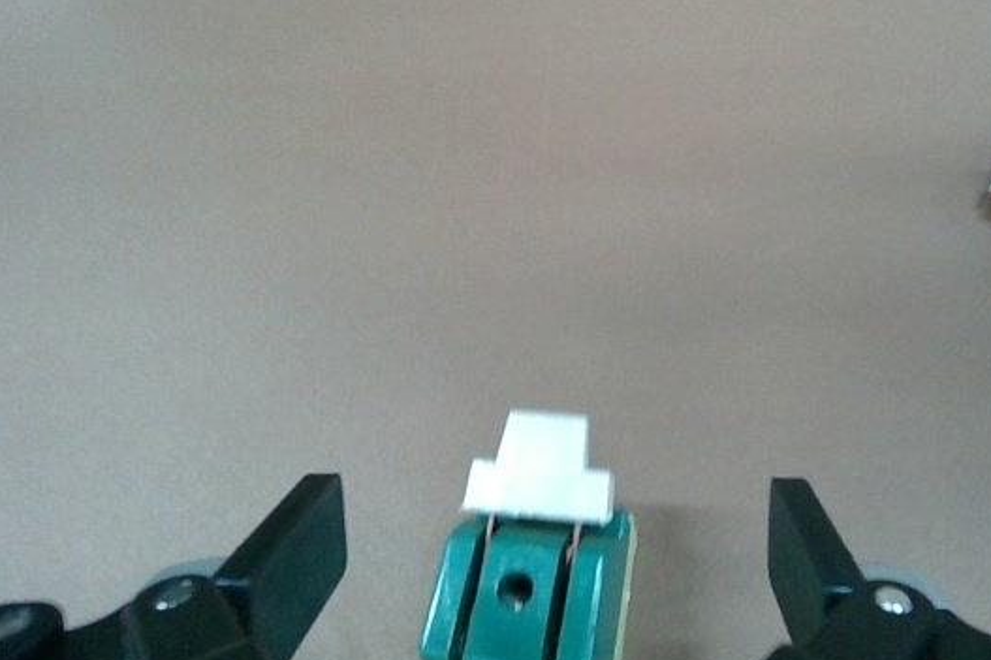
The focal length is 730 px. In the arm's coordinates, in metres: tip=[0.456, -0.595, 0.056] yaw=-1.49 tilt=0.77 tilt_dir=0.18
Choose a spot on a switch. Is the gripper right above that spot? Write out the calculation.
Switch: at (525, 583)
Spot straight below the gripper: (569, 545)
Gap right in the image ≈ -0.011 m
Gap up in the image ≈ -0.008 m
Image right, in the arm's axes = (cos(yaw), sin(yaw)) = (cos(-1.49), sin(-1.49)) = (0.081, -0.997)
Image up, in the arm's axes = (-sin(yaw), cos(yaw)) = (0.997, 0.081)
Move = gap right × image right + gap up × image up = -0.011 × (0.081, -0.997) + (-0.008) × (0.997, 0.081) = (-0.009, 0.010) m
Target = tip + move = (0.456, -0.595) + (-0.009, 0.010) = (0.447, -0.585) m
Distance to move = √((-0.009)² + 0.010²) = 0.013 m
Lined up (within 0.02 m)? 0.013 < 0.02, so yes
